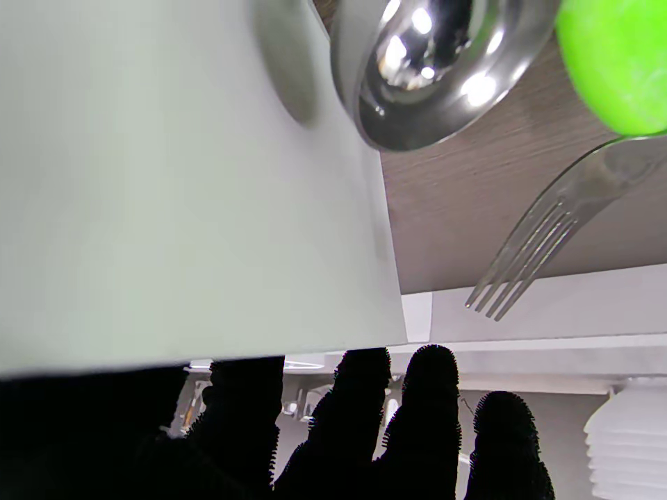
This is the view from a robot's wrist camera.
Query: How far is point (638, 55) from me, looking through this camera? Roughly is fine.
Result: 8 cm
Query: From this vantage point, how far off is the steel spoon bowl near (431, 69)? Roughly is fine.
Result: 6 cm
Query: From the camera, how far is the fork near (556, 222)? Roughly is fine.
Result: 10 cm
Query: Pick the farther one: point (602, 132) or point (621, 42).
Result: point (602, 132)
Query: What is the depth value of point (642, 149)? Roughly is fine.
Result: 9 cm
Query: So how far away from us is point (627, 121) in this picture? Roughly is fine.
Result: 9 cm
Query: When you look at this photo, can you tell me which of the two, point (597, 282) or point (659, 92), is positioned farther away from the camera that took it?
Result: point (597, 282)
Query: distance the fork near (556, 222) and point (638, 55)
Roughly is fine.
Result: 4 cm
